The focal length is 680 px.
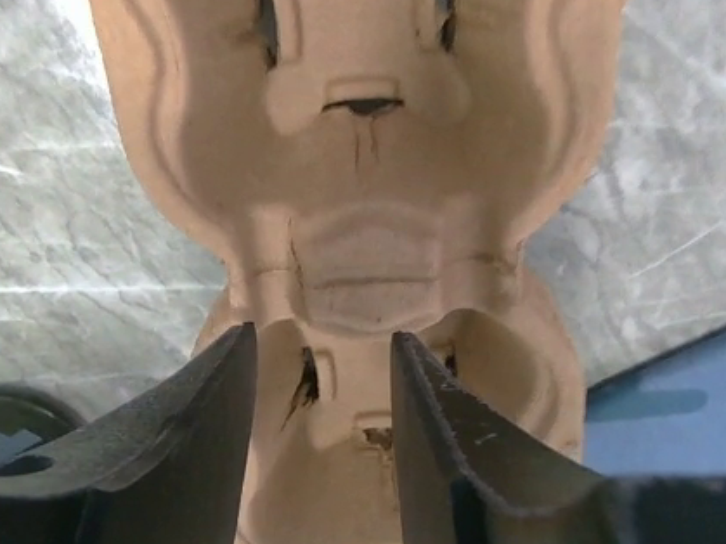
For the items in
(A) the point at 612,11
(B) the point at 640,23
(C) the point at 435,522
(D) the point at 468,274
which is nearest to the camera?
(C) the point at 435,522

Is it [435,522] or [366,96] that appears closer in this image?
[435,522]

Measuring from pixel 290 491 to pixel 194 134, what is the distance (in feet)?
0.36

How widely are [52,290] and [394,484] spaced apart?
5.30 inches

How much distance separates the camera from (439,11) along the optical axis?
15.7 centimetres

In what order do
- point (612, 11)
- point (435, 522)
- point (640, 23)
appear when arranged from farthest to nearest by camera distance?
point (640, 23) > point (612, 11) > point (435, 522)

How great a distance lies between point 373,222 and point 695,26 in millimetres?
123

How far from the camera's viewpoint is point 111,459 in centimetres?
7.7

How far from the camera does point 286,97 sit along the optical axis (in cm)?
17.0

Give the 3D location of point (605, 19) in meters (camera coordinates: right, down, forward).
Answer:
(0.047, -0.049, 0.132)

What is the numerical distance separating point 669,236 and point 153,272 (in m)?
0.18

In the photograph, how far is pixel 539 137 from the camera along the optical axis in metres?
0.14

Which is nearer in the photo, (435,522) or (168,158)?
(435,522)

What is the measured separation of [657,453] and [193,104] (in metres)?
0.21

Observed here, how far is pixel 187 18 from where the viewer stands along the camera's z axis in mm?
144

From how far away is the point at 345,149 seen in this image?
16.6 centimetres

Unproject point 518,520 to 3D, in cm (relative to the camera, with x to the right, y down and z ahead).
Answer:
(1.0, 1.6, 4.4)

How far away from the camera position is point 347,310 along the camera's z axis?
158 millimetres

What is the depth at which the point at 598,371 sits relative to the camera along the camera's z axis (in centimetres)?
25.0

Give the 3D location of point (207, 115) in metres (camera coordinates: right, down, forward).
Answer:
(-0.036, -0.036, 0.156)

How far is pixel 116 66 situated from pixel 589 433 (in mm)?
205

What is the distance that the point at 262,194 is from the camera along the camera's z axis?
16.2cm

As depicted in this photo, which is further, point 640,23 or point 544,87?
point 640,23
